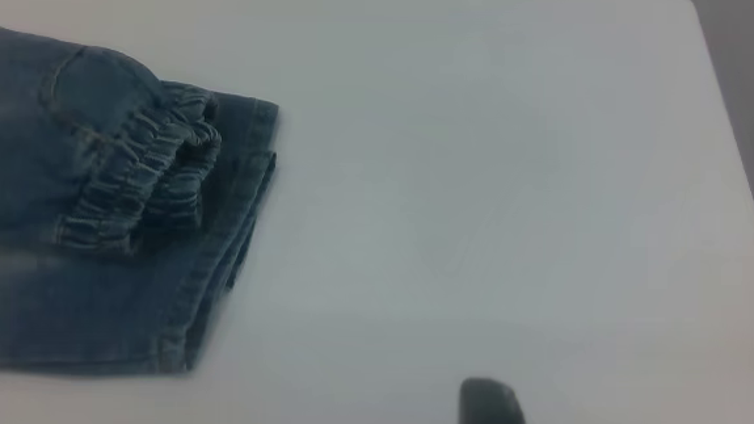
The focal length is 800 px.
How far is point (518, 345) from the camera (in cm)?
50.0
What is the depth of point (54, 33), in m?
0.68
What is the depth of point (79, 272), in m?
0.49
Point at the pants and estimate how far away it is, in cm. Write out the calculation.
Location: (22, 239)
Endpoints: (93, 373), (115, 51)
Size in the image = √((115 - 93)² + (373 - 51)²) = 323 px
Actual size ≈ 21.7 cm
Distance from the camera = focal length × actual size / size in the image = 800 × 21.7 / 323 = 53.7 cm
